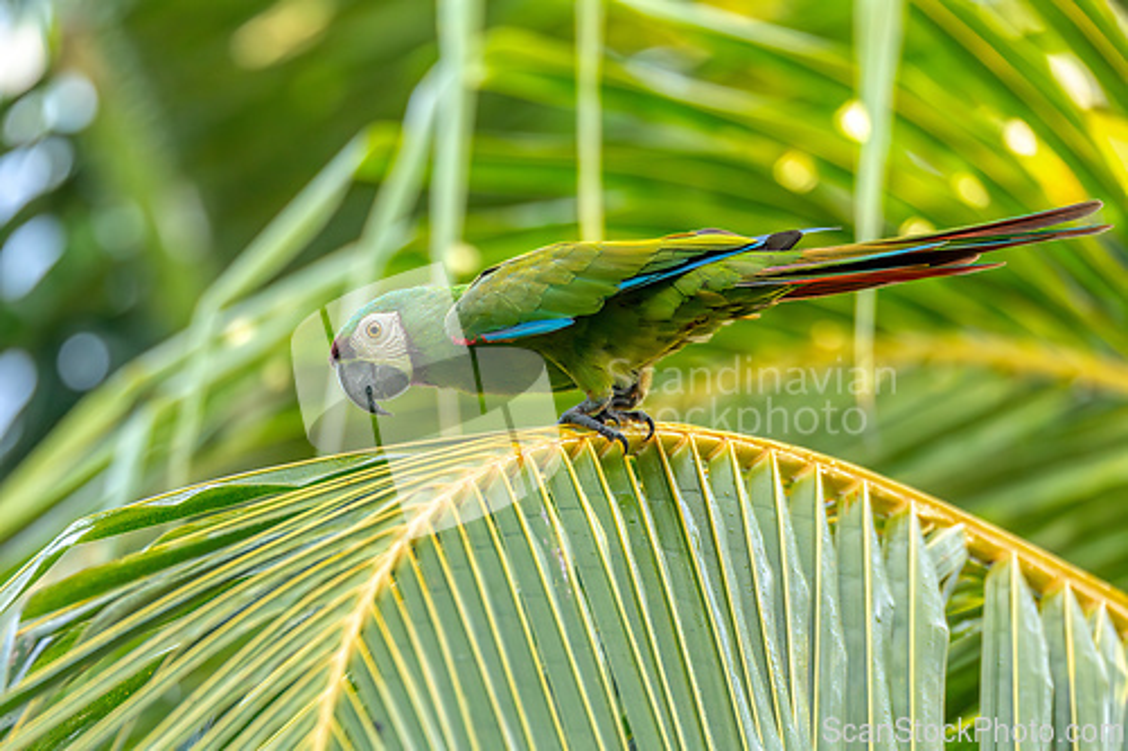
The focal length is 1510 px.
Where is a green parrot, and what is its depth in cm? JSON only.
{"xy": [635, 310], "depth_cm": 88.7}
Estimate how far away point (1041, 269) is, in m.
0.907
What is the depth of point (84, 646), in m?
0.632
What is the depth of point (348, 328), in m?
0.887
